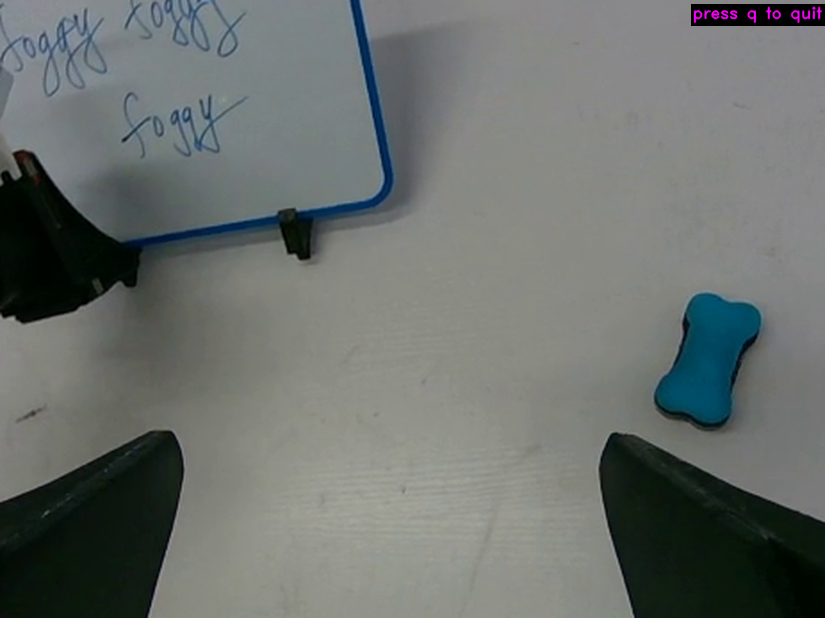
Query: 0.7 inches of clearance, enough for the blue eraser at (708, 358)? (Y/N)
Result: N
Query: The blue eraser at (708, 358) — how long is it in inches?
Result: Approx. 2.8 inches
